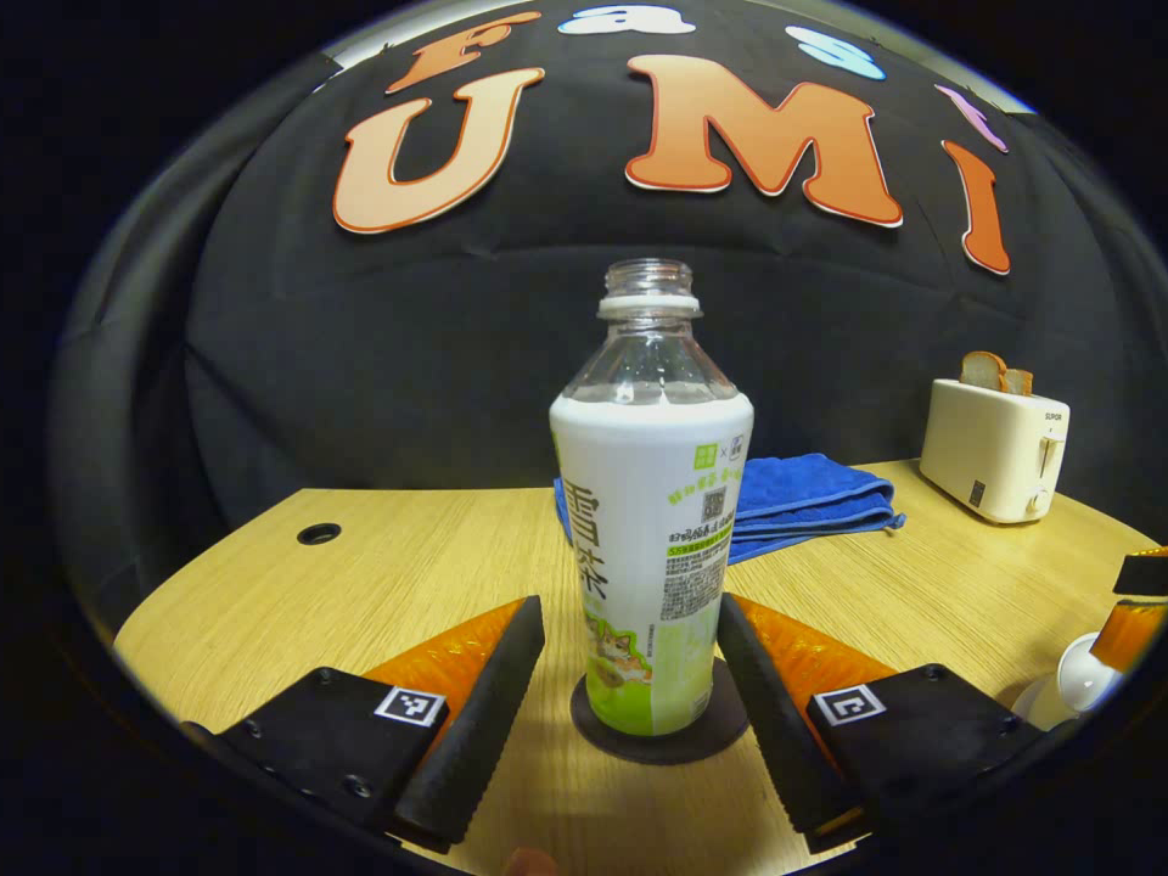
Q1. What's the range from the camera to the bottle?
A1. 0.086 m.

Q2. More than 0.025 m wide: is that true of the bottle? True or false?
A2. True.

